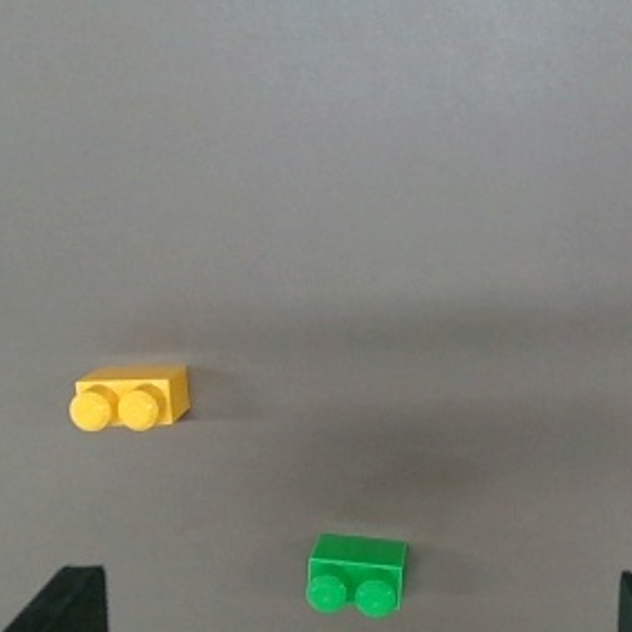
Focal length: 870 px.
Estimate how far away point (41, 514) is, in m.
0.61
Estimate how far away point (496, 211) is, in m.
0.57
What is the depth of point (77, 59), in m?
0.57
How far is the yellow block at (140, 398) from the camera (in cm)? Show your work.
Real size ≈ 7.1 cm
Endpoints: (74, 398), (188, 398)
Size in the image = 188 - 74 = 114 px
Distance = focal length * real size / size in the image = 870 * 7.1 / 114 = 54.2 cm
